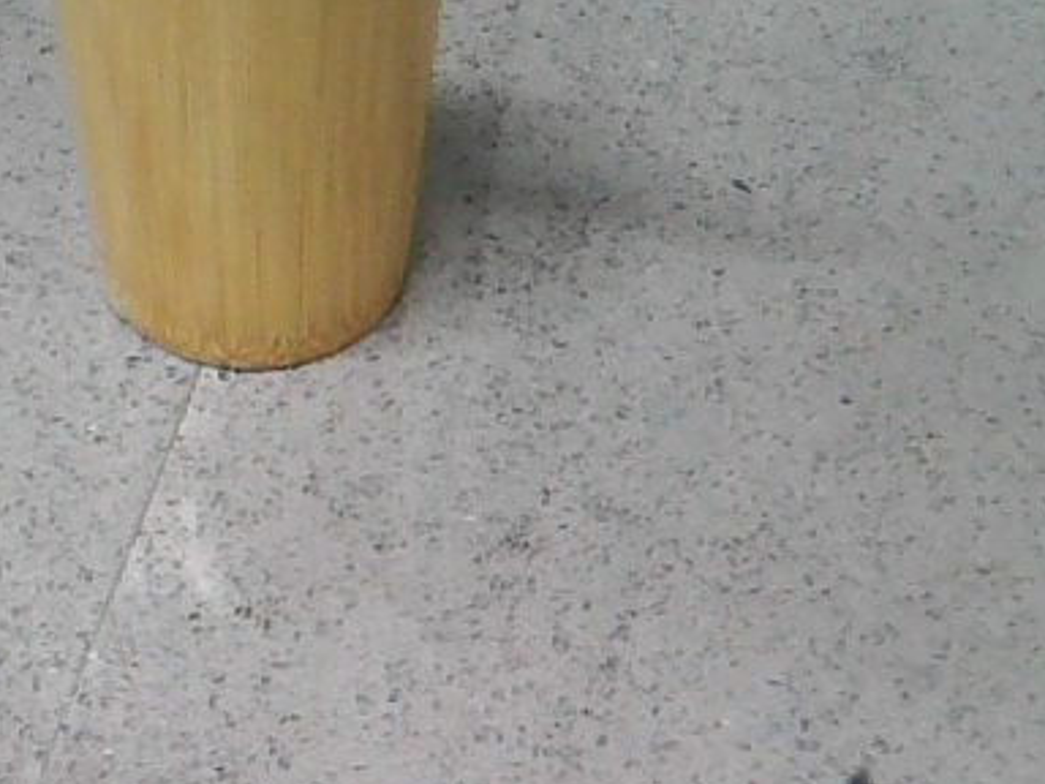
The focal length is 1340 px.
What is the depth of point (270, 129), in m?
0.265
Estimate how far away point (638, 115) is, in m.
0.380
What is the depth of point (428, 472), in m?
0.312
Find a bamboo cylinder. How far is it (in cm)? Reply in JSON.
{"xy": [254, 85], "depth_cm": 25.7}
